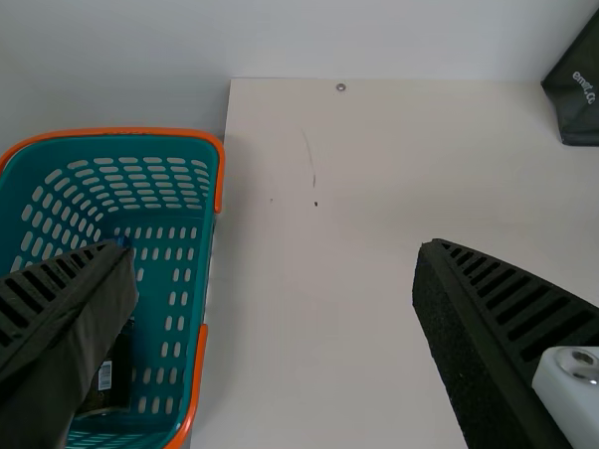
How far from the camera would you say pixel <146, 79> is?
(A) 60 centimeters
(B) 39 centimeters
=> A
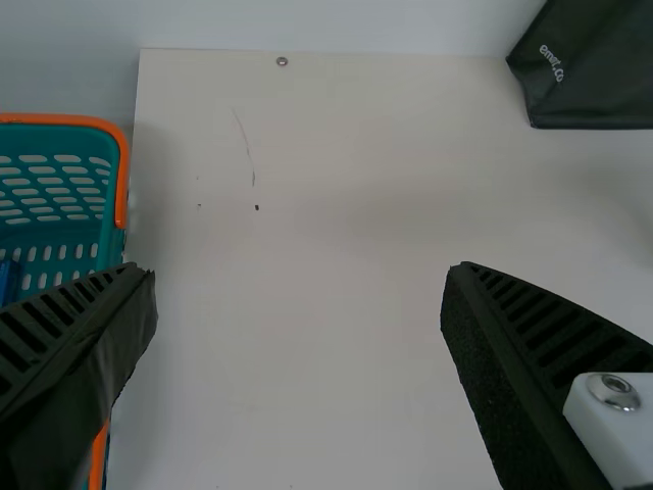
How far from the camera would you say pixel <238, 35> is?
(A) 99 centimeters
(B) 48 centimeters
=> B
